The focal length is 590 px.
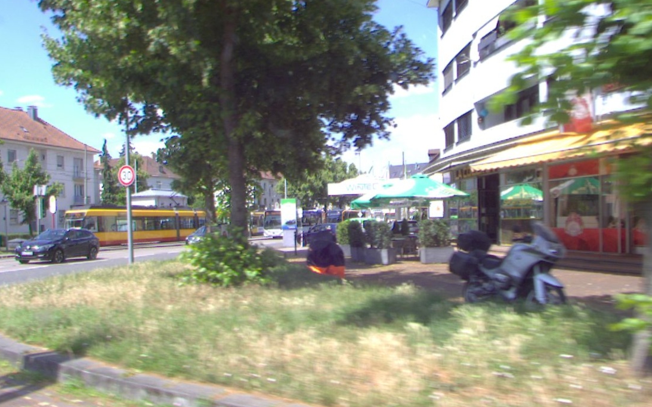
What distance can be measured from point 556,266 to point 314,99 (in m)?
4.45

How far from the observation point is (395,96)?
1021 cm

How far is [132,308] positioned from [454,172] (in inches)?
819

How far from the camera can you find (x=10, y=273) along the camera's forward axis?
777 inches

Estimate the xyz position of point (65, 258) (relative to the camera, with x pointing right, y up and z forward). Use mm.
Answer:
(-11467, -2349, 25991)

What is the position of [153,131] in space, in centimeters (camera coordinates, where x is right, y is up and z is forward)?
(-325, 128, 1115)

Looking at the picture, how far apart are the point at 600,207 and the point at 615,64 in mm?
16733

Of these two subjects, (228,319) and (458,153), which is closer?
(228,319)

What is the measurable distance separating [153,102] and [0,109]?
203 feet

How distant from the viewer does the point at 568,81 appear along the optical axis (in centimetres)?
366

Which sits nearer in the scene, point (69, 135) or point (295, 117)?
point (295, 117)

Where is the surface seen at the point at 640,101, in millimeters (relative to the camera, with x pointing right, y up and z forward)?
(1912, 598, 3553)

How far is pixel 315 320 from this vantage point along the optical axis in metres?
6.69

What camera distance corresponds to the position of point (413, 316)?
6362mm

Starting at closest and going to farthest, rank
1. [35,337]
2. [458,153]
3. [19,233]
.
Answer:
[35,337] → [458,153] → [19,233]

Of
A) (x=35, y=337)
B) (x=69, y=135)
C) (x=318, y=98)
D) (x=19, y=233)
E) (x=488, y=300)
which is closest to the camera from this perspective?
(x=35, y=337)

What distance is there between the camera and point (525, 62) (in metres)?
3.73

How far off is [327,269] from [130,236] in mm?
39117

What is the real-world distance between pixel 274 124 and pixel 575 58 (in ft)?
27.7

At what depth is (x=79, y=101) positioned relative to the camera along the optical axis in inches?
416

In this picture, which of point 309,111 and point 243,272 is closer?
point 243,272

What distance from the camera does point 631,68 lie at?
12.0 feet

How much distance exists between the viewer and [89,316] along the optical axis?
6.92 metres
